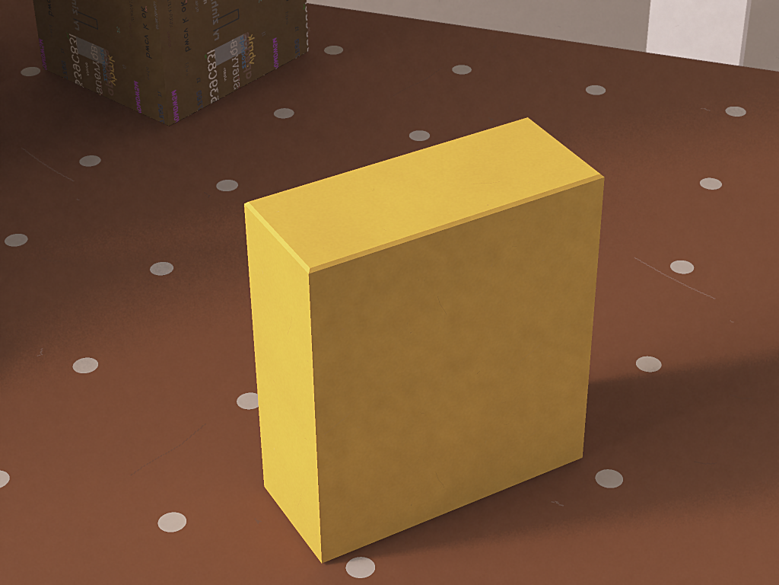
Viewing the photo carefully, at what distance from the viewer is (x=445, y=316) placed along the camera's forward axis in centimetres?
40.3

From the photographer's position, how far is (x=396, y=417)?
413 millimetres

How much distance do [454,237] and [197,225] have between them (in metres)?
0.18

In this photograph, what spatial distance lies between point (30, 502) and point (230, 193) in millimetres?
161

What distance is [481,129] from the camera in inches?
23.94

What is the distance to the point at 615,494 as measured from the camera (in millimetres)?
448

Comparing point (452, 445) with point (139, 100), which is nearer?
point (452, 445)

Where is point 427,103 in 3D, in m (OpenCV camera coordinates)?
(0.014, -0.071, 0.624)

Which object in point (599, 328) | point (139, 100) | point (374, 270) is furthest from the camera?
point (139, 100)

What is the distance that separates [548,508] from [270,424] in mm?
78

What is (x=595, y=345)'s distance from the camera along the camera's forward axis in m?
0.50

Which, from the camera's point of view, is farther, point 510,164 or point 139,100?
point 139,100

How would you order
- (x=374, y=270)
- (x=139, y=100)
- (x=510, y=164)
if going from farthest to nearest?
(x=139, y=100), (x=510, y=164), (x=374, y=270)

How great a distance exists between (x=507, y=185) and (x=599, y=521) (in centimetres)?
9.9

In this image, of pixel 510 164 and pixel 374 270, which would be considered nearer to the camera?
pixel 374 270

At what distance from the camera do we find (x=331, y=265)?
376 millimetres

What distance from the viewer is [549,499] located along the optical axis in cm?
44.7

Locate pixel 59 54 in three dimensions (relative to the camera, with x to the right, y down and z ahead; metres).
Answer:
(-0.127, -0.091, 0.636)

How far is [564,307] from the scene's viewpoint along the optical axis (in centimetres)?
42.3

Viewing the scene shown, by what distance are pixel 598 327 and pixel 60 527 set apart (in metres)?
0.17

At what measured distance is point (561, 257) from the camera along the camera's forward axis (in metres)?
0.41

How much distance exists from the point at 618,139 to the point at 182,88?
0.528 ft

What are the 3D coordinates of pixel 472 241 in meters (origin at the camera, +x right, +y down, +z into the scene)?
(0.020, -0.012, 0.395)
